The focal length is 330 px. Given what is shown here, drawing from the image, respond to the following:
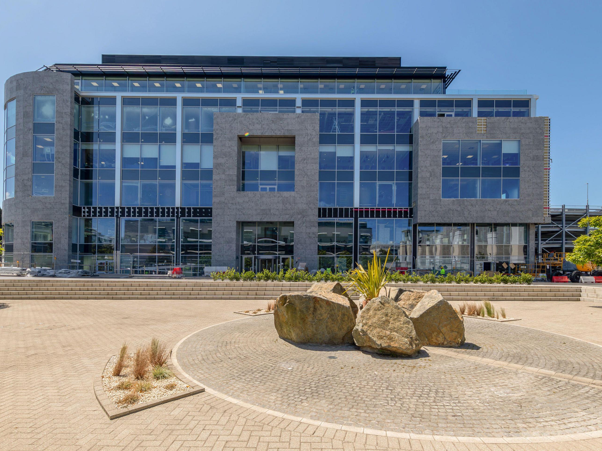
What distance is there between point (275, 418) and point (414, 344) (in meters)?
4.39

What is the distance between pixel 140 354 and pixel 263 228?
96.0 feet

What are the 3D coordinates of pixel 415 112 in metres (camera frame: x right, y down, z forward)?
(12.29, -12.38, 38.29)

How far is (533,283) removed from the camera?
106 feet

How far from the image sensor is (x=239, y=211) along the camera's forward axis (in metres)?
34.5

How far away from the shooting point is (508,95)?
39176mm

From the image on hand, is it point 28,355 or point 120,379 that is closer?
point 120,379

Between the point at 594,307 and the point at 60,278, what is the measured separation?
3832 cm

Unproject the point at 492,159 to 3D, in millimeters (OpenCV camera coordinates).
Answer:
(19241, -6737, 36409)

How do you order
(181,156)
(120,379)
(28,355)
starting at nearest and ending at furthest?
(120,379)
(28,355)
(181,156)

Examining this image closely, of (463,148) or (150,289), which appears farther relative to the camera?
(463,148)

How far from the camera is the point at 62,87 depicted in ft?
110

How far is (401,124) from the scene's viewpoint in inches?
1499

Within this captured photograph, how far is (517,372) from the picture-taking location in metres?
7.35

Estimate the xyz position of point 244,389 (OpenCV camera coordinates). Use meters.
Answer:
(-1.08, 3.05, 5.91)

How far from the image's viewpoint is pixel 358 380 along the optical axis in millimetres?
6580

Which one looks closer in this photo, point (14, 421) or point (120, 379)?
point (14, 421)

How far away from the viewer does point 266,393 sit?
5.79 m

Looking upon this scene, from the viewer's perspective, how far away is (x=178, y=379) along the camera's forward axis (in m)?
6.15

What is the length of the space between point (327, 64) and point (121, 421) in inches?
1990

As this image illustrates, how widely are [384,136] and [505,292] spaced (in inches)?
836

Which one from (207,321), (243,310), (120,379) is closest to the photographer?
(120,379)

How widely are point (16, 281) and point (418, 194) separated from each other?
115 feet
